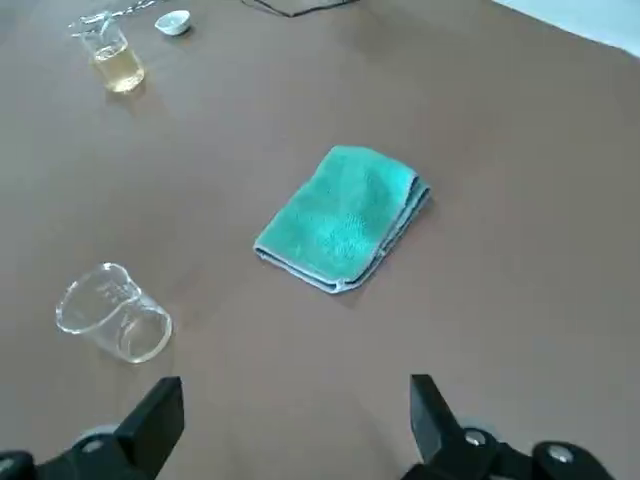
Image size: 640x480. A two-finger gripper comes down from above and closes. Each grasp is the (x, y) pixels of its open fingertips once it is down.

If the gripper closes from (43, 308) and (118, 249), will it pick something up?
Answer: No

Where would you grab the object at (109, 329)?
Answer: [[64, 343], [143, 274]]

